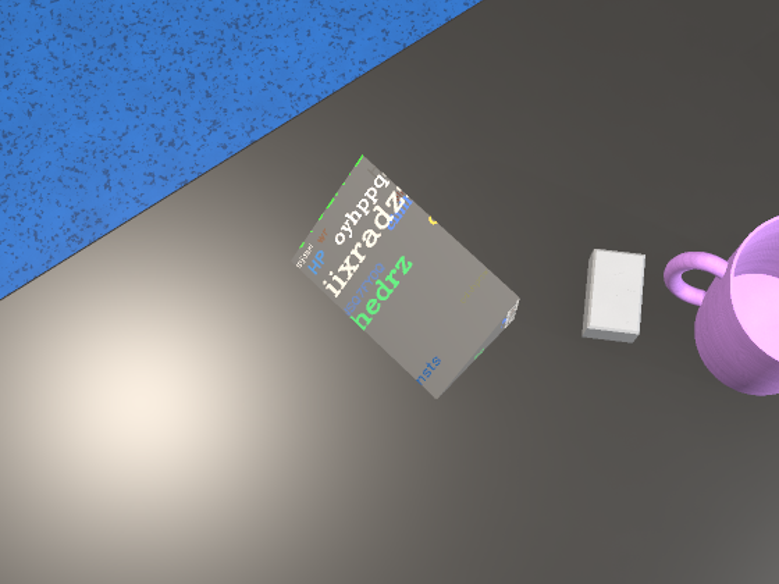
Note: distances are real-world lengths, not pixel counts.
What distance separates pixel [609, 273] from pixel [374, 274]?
14.1 centimeters
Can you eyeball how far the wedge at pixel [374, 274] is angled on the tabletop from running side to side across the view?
44 deg
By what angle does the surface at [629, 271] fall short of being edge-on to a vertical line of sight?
90 deg
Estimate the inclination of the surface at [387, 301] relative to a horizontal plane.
38 deg
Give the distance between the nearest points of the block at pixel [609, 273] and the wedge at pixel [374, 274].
4.2 centimeters
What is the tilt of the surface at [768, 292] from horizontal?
0 deg
